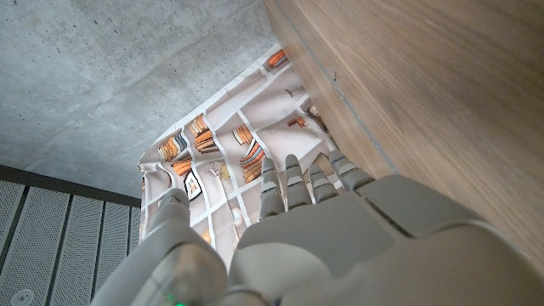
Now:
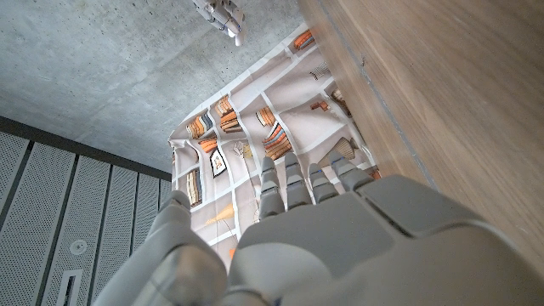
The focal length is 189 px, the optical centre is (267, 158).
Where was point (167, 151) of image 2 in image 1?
[137, 176]
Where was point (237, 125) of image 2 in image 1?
[213, 144]
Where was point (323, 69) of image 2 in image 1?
[298, 86]
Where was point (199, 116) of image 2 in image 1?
[172, 136]
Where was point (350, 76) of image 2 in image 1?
[324, 91]
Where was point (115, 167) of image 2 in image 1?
[76, 197]
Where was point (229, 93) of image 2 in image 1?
[204, 112]
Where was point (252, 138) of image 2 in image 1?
[229, 158]
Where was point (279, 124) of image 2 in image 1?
[256, 142]
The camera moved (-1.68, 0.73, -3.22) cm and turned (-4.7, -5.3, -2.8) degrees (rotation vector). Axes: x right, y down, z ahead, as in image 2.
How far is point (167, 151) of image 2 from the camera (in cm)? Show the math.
In image 1: (137, 176)
Lens distortion: small
With the camera's turn undone = (137, 176) rotated by (4.7, 5.3, 2.8) degrees = (161, 154)
Shift in x = 161 − 167 = -6 px, too small to triangulate
Depth by eye ≈ 151.4 cm
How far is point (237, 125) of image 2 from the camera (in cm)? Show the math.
In image 1: (213, 144)
Lens distortion: small
With the camera's turn undone = (213, 144) rotated by (4.7, 5.3, 2.8) degrees = (232, 127)
Shift in x = 232 − 237 = -5 px, too small to triangulate
Depth by eye ≈ 88.7 cm
